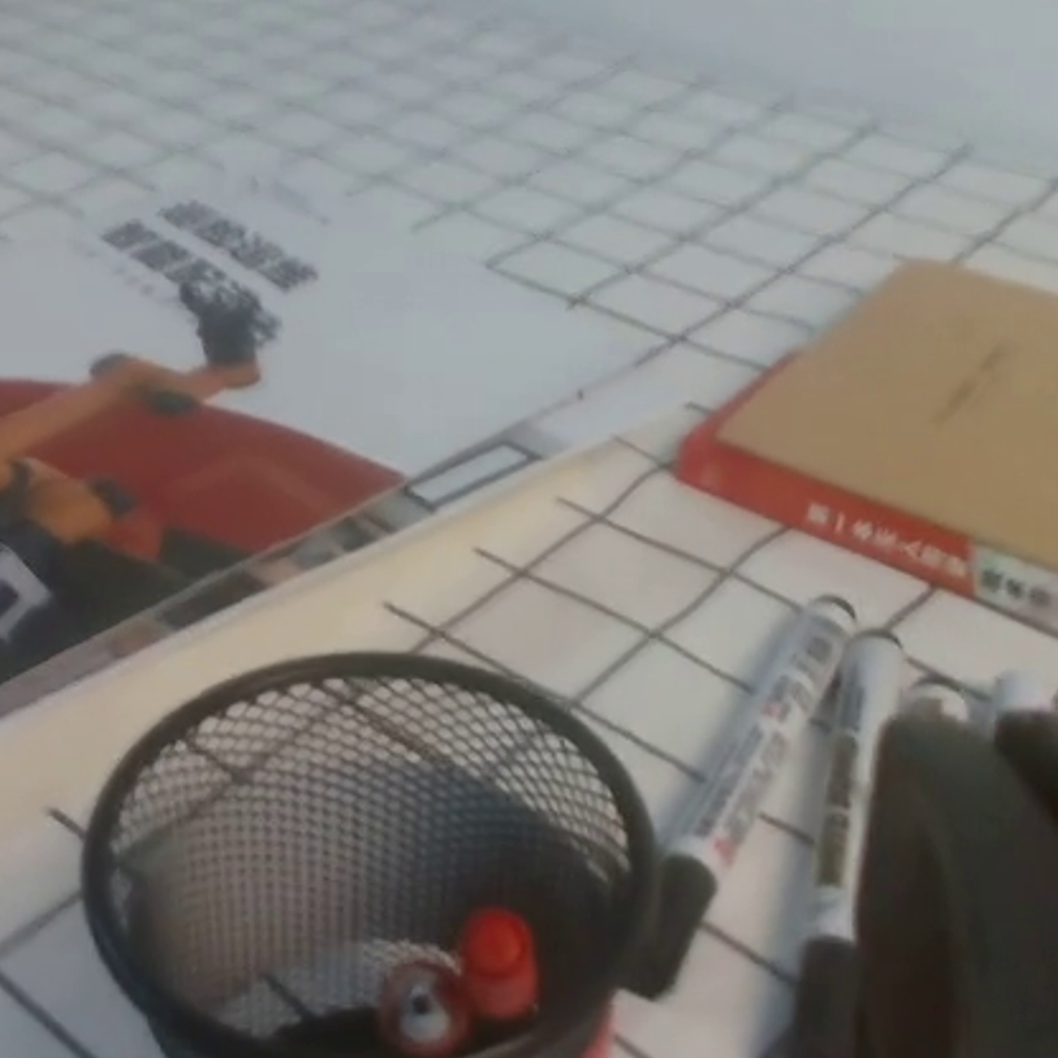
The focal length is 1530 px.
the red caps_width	13 mm
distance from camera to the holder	271 mm
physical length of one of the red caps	18 mm
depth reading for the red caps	256 mm
